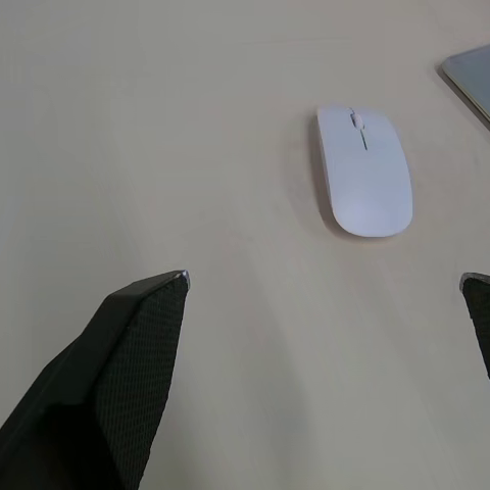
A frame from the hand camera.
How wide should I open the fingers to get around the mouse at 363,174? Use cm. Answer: about 5.7 cm
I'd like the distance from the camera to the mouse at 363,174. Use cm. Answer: about 25.9 cm
